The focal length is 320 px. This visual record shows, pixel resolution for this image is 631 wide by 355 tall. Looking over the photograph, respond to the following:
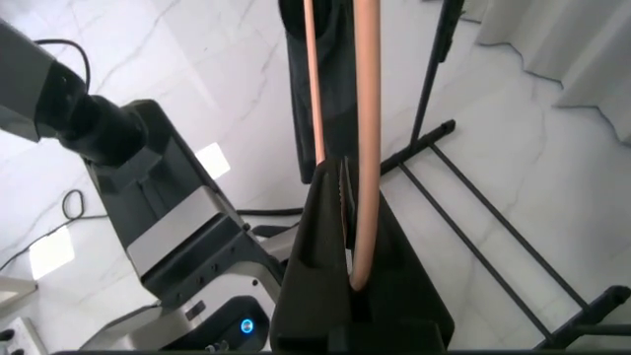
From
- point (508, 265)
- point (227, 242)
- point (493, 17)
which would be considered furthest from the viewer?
point (493, 17)

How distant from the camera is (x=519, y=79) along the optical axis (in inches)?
49.90

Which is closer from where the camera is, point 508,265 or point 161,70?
point 508,265

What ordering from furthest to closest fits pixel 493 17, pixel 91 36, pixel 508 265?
pixel 91 36 > pixel 493 17 > pixel 508 265

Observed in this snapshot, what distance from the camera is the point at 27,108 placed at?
346mm

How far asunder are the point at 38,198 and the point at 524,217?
1.887 meters

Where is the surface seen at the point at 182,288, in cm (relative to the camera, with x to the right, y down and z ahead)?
(-17.6, 15.2, 42.5)

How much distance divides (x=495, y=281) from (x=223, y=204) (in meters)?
0.933

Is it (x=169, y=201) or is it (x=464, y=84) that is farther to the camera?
(x=464, y=84)

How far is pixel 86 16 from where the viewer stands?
5.882ft

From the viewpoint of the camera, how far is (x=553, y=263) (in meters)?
0.981

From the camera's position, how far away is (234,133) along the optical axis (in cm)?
132.2

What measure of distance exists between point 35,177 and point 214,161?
32.65 inches

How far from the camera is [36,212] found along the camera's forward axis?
129.5 cm

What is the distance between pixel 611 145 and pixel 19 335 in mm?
2158

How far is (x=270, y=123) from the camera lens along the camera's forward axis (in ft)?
4.316

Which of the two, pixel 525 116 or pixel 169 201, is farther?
pixel 525 116

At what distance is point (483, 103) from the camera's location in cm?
124.8

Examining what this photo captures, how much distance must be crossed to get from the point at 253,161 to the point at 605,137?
4.235 feet

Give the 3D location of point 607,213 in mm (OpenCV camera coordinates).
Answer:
(959, 123, 1017)

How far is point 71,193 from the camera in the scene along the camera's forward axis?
1.302 metres

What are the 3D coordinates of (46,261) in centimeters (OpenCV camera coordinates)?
(-101.9, 32.9, 119.3)

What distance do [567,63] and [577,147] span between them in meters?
0.321
